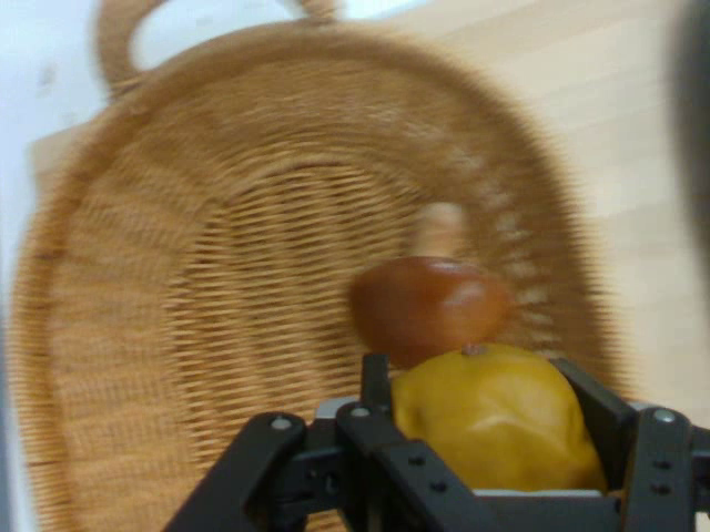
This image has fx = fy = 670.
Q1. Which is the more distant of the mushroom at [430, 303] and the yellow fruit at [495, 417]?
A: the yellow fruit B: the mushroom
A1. B

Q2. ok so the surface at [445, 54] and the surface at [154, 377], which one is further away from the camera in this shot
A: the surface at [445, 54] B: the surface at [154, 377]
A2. B

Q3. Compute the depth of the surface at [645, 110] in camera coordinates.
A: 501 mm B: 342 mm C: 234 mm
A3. B

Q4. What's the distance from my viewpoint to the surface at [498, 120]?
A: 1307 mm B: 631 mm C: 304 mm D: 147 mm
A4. C

